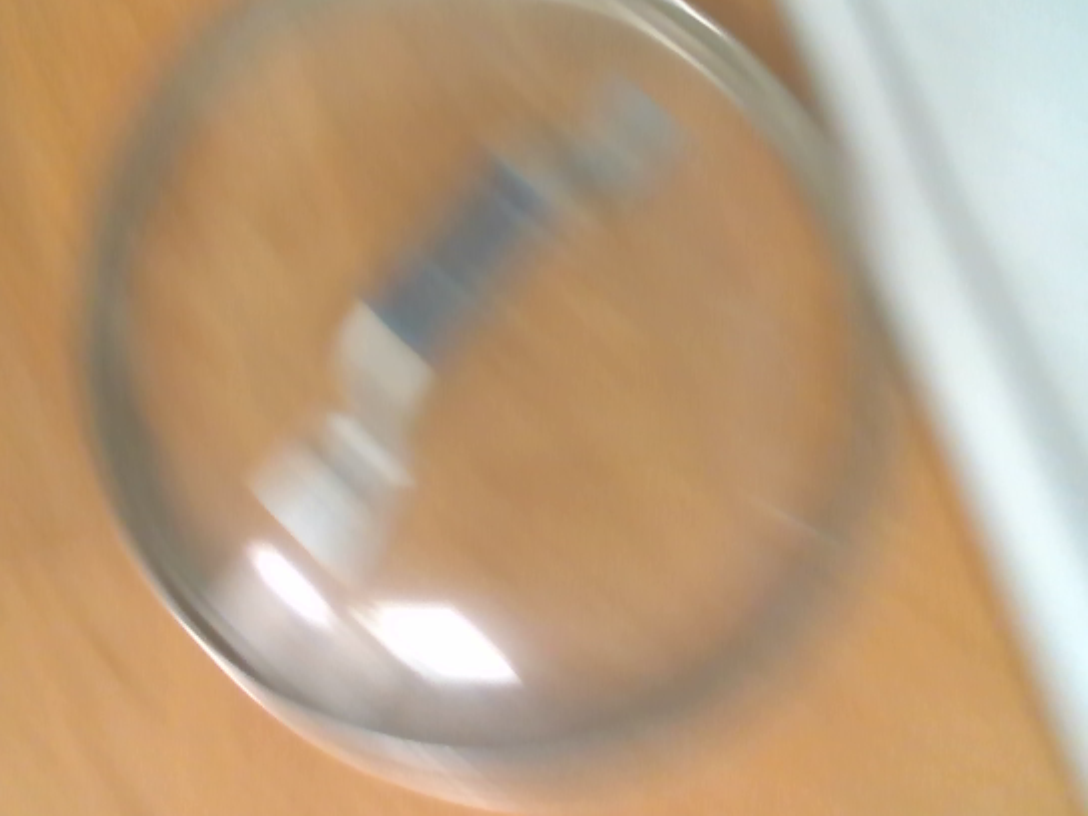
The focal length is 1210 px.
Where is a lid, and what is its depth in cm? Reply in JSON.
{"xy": [483, 359], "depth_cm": 31.0}
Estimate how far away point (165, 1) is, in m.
0.324
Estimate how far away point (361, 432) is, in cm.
31.6
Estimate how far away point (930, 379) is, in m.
0.285
